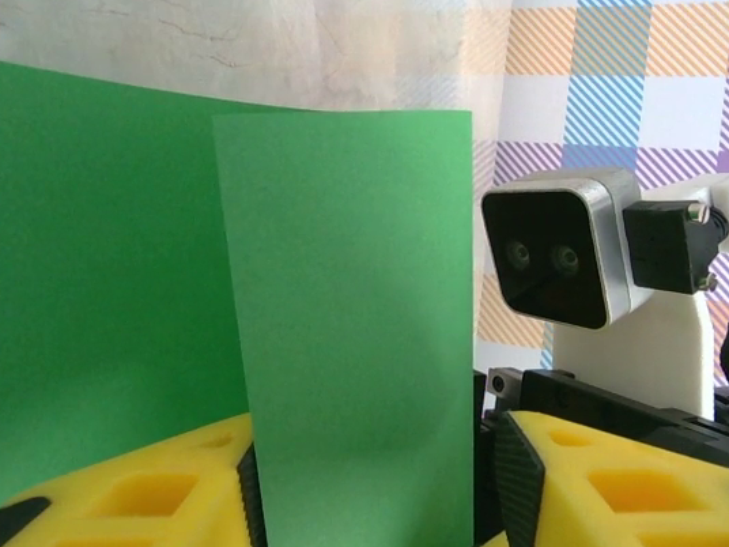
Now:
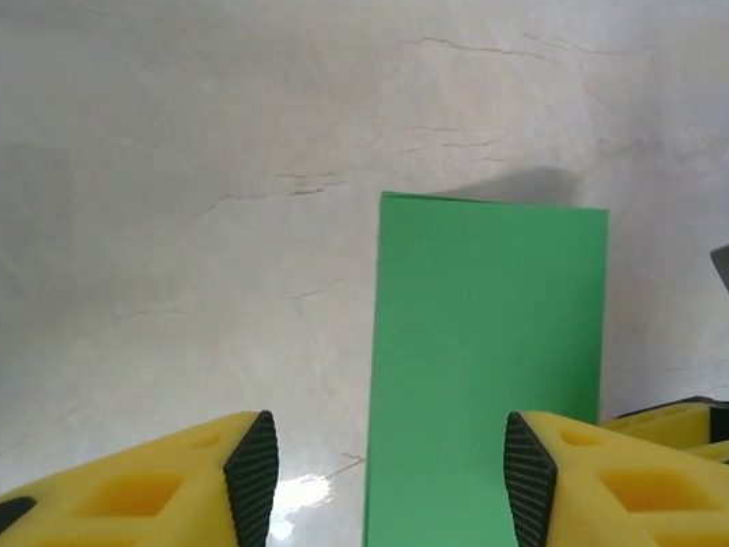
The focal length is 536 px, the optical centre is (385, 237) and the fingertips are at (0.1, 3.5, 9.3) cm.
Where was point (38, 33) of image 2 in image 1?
out of view
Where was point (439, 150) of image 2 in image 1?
[156, 26]
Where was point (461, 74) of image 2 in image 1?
out of view
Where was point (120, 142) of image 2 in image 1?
out of view
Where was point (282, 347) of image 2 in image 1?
out of view
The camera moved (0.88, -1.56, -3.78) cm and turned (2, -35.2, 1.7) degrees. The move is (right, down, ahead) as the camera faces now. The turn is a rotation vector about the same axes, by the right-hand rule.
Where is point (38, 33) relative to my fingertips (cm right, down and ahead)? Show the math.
Match in image 1: out of view, so can't triangulate
Depth by eye ≈ 10.5 cm
Right of the camera = (x - centre x) · depth / focal length = (38 - 385) · 10.5 / 536 = -6.8 cm
Down from the camera = (y - centre y) · depth / focal length = (33 - 237) · 10.5 / 536 = -4.0 cm
From the fingertips = (right, down, depth) - fingertips = (-6.8, -4.0, 10.5) - (0.1, 3.5, 9.3) = (-6.9, -7.5, 1.2) cm
If I closed now, would that point be between the fingertips? no
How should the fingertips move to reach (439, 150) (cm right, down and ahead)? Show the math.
Match in image 1: (156, 26)
Lens distortion: small
Corrected for the turn = (156, 26) rotated by (-2, 35.2, -1.7) degrees = (495, 62)
Parallax in y = 62 - 150 = -88 px
Pixels from centre = 62 - 237 = -175 px
Depth = (focal length · move down - pixels from centre · move ahead) / parallax = (536 · (-1.56) - (-175) · (-3.78)) / (-88) = (-836.16 - 661.5) / (-88) = -1497.66 / (-88) = 17.0 cm
Right of the camera = (x - centre x) · depth / focal length = (439 - 385) · 17.0 / 536 = 1.7 cm
Down from the camera = (y - centre y) · depth / focal length = (150 - 237) · 17.0 / 536 = -2.8 cm
From the fingertips = (right, down, depth) - fingertips = (1.7, -2.8, 17.0) - (0.1, 3.5, 9.3) = (1.6, -6.3, 7.7) cm
If I closed now, would that point be between the fingertips? no
